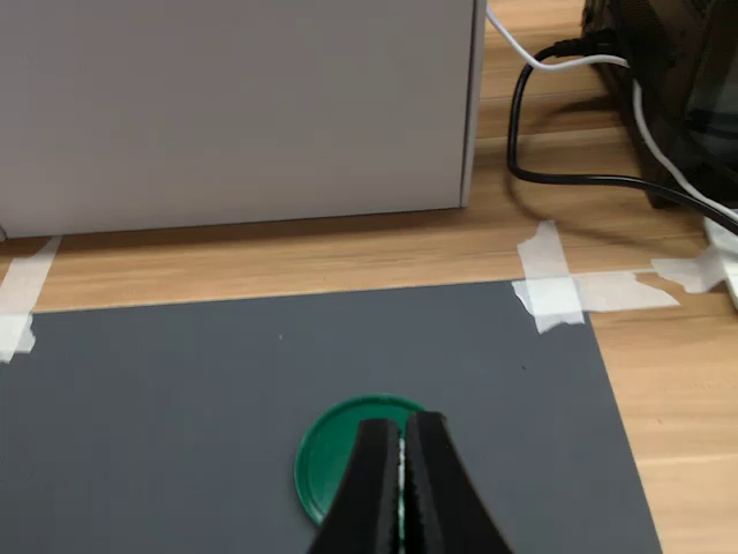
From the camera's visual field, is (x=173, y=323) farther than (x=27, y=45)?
Yes

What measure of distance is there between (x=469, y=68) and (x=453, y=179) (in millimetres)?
93

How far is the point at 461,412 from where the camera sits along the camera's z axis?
0.406 m

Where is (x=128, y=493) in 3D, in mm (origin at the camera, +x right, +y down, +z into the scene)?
(-131, 118, 385)

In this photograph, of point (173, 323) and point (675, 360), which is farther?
point (173, 323)

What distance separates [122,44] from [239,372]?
20.2 cm

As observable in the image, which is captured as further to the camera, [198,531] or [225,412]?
[225,412]

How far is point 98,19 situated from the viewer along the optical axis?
1.270 ft

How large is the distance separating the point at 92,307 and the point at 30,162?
10.4 cm

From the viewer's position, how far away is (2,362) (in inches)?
17.71

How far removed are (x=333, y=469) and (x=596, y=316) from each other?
0.635 feet

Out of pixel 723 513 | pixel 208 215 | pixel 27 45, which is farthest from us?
pixel 208 215

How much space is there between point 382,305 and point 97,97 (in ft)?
0.716

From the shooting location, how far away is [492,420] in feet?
1.318

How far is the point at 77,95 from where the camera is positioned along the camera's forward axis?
0.427 m

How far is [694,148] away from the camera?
1.503ft

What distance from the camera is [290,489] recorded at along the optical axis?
0.381m

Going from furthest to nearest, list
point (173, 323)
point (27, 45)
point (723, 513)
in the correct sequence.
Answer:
point (173, 323) → point (27, 45) → point (723, 513)

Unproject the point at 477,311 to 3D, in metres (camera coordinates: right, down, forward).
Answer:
(0.071, 0.022, 0.456)

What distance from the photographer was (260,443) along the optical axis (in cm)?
40.0

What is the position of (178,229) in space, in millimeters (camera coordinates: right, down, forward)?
(-143, -35, 524)

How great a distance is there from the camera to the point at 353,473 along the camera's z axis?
0.145 metres

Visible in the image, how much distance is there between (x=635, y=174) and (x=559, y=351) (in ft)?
0.603
